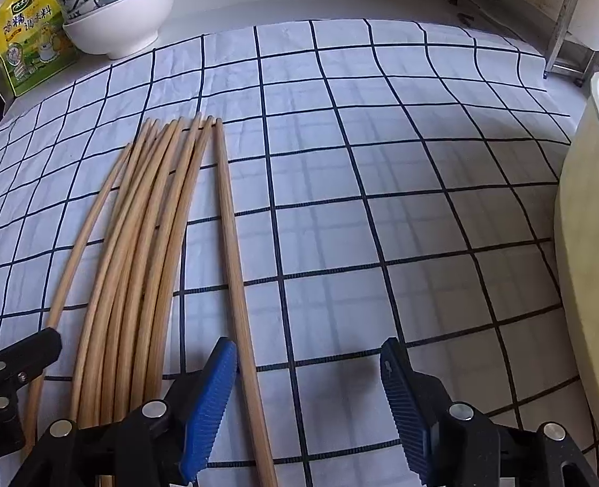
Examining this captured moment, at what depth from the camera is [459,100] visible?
8.28 inches

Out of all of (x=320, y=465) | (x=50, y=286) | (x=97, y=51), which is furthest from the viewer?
(x=97, y=51)

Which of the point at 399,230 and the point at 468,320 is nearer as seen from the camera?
the point at 468,320

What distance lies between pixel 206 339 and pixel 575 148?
207 mm

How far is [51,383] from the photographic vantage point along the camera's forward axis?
0.401ft

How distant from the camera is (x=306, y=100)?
21.2 centimetres

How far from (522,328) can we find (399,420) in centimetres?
8.5

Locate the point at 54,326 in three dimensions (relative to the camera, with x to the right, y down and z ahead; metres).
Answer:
(-0.133, 0.041, 0.137)

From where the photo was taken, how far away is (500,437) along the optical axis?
2.52 inches

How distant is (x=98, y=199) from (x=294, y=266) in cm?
13.3

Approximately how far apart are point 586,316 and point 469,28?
0.368 meters

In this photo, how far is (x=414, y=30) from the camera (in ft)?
0.746

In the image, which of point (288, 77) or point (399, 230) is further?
point (288, 77)

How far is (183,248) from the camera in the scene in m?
0.158

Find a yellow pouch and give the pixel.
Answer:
(27, 33)

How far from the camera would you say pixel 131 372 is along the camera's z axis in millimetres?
124

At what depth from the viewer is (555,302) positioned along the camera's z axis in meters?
0.129

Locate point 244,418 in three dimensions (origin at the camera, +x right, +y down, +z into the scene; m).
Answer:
(-0.022, 0.069, 0.117)
